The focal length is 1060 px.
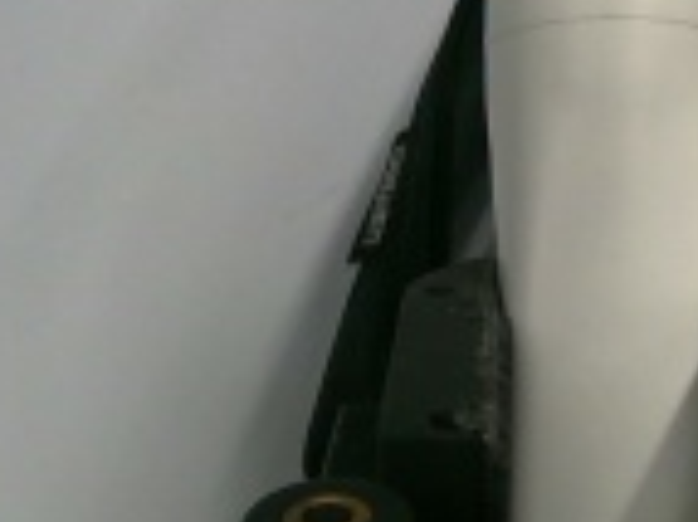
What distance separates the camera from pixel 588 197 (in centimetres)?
9.3

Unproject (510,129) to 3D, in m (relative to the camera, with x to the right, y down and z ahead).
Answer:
(0.016, -0.013, 0.101)

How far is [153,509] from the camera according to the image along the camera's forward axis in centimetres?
22.7

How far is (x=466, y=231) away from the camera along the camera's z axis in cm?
16.7

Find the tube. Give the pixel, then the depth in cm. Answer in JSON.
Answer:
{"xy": [617, 182], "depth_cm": 9.3}

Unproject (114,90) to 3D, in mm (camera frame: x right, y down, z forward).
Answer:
(-55, -41, 270)

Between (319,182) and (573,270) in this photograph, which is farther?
(319,182)

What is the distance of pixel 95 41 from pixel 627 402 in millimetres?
214

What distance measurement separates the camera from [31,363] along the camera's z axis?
0.243 m

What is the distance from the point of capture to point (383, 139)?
0.843ft

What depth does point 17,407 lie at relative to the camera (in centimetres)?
23.9

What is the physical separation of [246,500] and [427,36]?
12.1cm

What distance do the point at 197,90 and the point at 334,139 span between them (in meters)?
0.036

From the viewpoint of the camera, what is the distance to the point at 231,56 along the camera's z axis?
10.65 inches

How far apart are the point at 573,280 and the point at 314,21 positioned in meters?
0.191

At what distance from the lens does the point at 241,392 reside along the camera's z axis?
0.235 metres

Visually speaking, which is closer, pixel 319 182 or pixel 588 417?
pixel 588 417

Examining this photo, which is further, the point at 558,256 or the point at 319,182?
the point at 319,182
